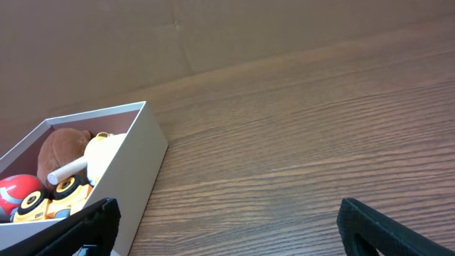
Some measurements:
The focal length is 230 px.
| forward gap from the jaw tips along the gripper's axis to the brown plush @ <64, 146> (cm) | 21.0 |
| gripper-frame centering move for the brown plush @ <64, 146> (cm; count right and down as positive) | (-23.0, 8.8) |
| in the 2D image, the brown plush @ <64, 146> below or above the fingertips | above |
